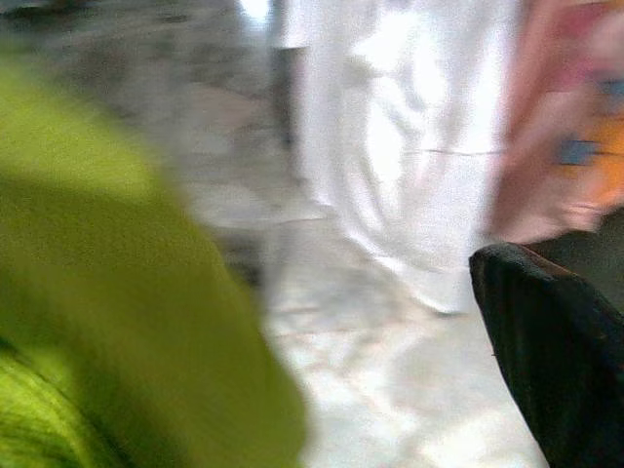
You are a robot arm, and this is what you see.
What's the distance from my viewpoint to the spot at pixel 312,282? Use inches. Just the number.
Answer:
35.0
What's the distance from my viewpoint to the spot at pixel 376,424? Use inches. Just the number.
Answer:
29.2
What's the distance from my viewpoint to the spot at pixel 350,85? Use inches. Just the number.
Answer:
22.9
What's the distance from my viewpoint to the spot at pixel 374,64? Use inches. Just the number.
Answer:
20.2
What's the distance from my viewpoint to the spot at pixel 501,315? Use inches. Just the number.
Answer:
3.4
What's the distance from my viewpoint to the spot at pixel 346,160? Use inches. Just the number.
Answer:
27.2
